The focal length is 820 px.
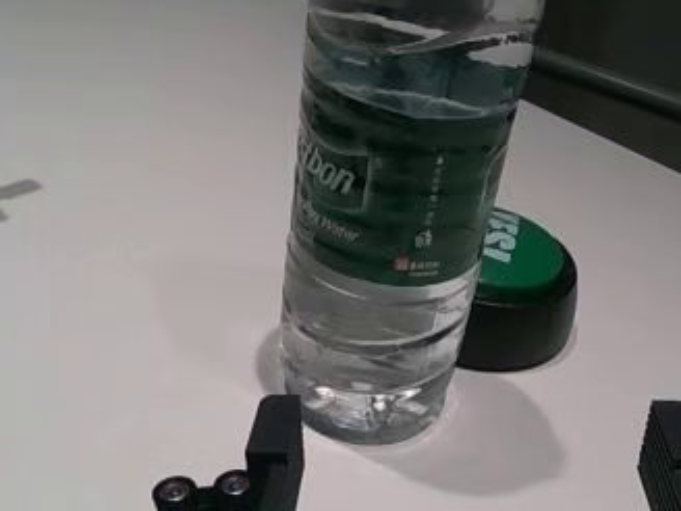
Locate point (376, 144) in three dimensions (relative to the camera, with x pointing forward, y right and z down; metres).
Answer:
(0.214, 0.010, -0.028)

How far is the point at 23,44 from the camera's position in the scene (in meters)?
0.54

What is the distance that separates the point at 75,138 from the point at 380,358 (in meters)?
0.26

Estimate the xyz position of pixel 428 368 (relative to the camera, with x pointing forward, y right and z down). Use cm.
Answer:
(26.3, 2.9, 3.7)

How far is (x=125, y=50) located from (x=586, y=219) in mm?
319

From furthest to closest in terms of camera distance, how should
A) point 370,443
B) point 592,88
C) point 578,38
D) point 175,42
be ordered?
point 578,38
point 592,88
point 175,42
point 370,443

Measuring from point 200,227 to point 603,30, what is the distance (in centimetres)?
75.0

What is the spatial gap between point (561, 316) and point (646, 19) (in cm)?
73.2

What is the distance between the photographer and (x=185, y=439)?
265 mm

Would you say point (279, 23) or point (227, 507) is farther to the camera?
point (279, 23)

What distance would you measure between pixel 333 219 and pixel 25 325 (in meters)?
0.14

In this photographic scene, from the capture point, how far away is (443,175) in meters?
0.22

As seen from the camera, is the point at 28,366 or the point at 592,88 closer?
the point at 28,366

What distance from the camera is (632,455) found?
28.5cm

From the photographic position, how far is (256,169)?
44.5 centimetres

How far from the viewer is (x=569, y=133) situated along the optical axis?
0.55 m

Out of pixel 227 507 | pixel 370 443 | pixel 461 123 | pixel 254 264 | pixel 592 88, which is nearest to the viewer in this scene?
pixel 227 507

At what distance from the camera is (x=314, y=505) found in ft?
0.82

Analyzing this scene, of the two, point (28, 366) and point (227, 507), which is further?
point (28, 366)

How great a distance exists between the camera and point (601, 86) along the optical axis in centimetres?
81.1

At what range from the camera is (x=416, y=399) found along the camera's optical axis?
0.27m

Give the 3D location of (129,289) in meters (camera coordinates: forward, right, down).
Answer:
(0.332, -0.082, 0.014)

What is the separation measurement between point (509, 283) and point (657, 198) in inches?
8.88
